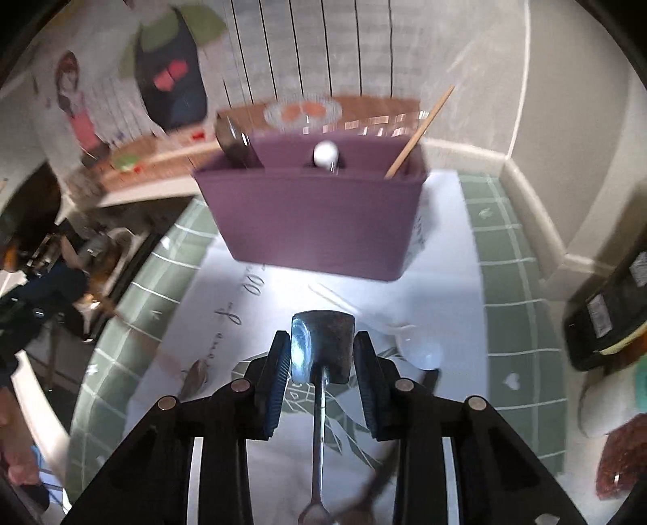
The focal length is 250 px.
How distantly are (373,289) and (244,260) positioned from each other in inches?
5.45

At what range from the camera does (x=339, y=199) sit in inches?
6.76

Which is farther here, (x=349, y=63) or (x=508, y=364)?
(x=349, y=63)

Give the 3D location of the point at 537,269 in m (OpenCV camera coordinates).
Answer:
(0.219, -0.005, 0.184)

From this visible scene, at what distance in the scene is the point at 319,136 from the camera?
210mm

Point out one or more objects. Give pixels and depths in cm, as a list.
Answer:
- shiny square-headed metal scoop (322,347): 12.2 cm

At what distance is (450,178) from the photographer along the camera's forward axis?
303mm

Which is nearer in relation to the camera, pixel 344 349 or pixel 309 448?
pixel 344 349

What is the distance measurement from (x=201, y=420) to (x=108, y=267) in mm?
340

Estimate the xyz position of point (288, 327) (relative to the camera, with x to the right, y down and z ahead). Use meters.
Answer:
(-0.029, 0.045, 0.208)

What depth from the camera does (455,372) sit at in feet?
0.543

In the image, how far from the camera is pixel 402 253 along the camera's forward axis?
0.652ft

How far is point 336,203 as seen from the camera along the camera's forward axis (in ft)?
0.576

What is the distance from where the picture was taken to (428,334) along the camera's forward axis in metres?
0.189

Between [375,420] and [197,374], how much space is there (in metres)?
0.176

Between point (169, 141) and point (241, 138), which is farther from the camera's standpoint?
point (169, 141)

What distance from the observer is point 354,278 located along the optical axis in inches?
9.13

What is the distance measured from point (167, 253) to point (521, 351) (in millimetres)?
396
